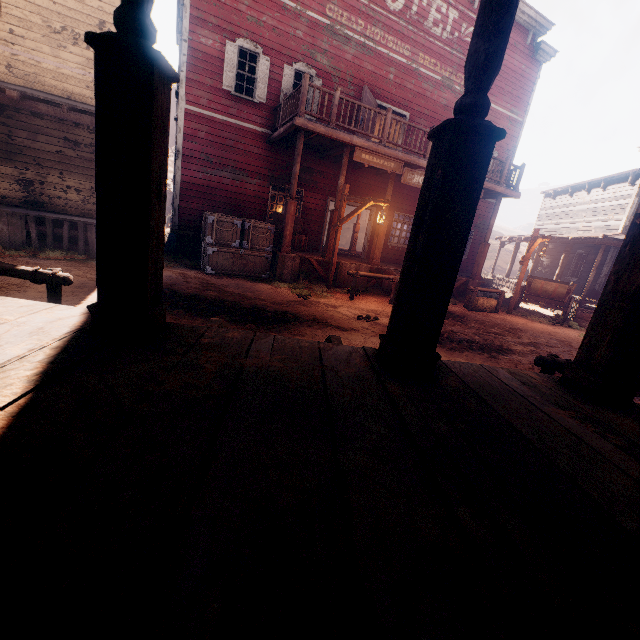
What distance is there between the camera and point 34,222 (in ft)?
27.7

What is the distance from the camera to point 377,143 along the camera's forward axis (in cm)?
1020

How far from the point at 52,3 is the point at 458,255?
13.2m

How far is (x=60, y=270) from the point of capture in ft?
12.5

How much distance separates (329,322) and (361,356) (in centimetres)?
456

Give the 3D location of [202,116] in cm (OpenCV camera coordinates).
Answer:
(-398, -690, 1085)

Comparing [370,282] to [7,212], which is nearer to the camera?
[7,212]

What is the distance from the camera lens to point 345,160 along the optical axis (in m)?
10.5

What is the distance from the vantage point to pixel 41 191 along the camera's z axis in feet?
31.9

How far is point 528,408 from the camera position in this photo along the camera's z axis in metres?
2.11

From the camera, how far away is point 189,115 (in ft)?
35.1

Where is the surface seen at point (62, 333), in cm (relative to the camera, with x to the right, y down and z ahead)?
(-160, 8, 198)

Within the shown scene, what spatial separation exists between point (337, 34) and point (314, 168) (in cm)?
460

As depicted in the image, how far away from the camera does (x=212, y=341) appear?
7.49 ft

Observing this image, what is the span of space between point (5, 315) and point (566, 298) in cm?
1567

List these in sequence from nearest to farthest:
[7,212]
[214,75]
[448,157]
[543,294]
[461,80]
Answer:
[448,157], [7,212], [214,75], [543,294], [461,80]

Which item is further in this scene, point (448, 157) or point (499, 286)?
point (499, 286)

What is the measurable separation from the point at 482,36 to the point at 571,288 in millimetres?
13824

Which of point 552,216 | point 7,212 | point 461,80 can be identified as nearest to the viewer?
point 7,212

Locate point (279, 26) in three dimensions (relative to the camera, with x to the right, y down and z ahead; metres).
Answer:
(-1.38, -10.03, 10.94)

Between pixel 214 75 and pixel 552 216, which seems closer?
pixel 214 75

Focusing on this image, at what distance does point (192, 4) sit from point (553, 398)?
13.9 meters

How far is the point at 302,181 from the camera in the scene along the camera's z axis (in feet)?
42.2
